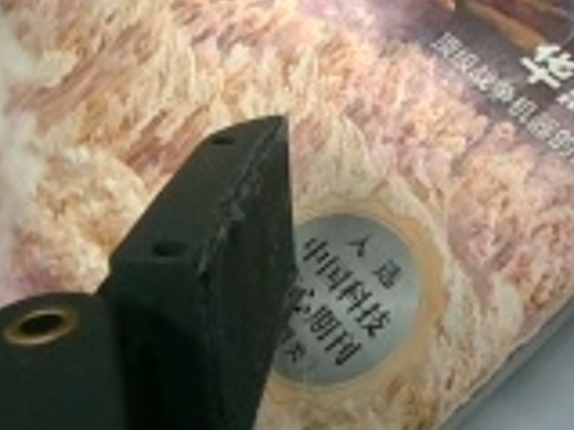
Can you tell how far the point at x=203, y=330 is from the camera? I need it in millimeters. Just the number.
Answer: 69
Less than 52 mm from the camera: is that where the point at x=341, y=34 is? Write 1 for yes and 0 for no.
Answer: 0
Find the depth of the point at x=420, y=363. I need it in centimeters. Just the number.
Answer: 10
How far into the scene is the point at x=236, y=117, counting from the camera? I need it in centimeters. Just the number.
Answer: 12
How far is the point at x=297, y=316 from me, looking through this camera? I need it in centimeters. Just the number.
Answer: 10
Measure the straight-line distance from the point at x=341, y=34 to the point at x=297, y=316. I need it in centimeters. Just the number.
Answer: 5
